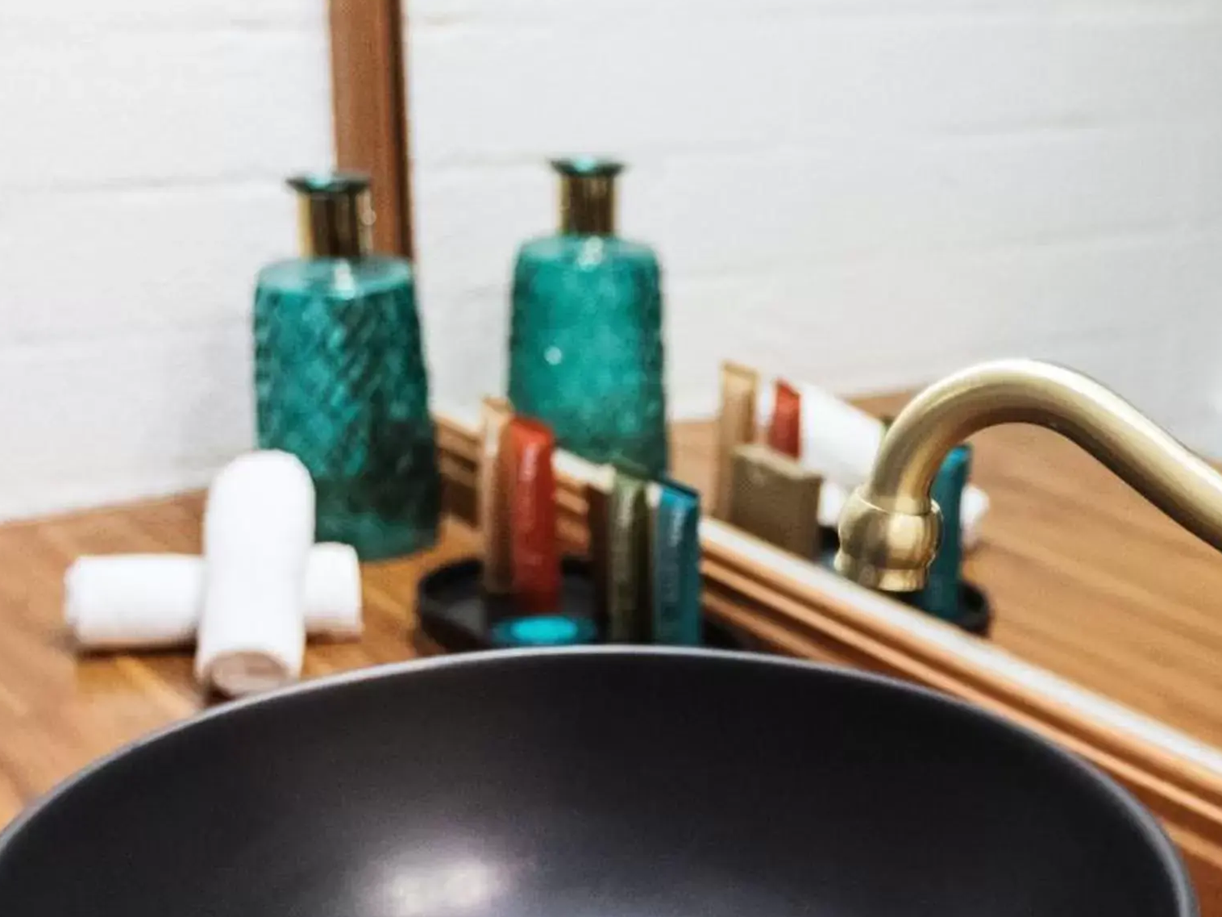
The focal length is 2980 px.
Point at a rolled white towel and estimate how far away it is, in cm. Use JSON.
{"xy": [177, 598], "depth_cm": 135.4}
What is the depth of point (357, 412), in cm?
146.3
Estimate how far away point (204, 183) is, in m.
1.513
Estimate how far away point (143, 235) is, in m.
1.504
